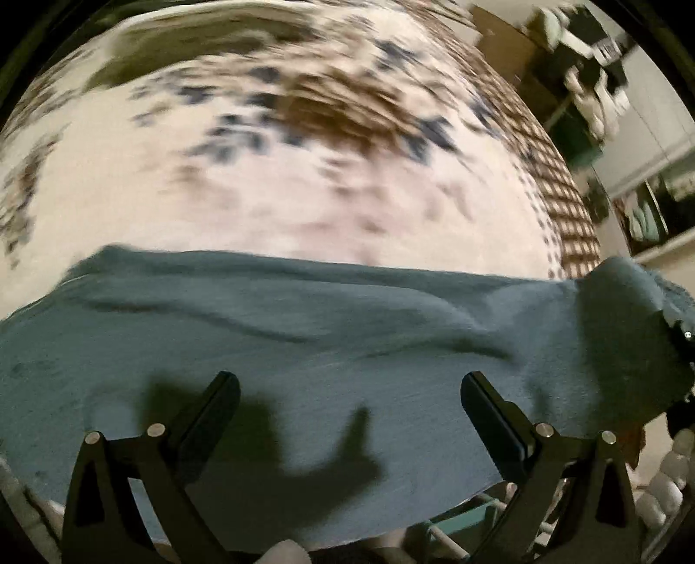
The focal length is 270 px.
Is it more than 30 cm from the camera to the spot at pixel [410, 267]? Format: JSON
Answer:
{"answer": false}
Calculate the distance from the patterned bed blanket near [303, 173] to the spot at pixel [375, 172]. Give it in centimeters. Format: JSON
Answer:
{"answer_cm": 6.0}
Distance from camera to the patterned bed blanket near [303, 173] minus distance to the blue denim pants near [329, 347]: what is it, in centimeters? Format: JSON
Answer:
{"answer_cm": 3.2}
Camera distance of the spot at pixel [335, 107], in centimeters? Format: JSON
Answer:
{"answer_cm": 21.4}
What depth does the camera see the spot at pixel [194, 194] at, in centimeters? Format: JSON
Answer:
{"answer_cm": 17.4}
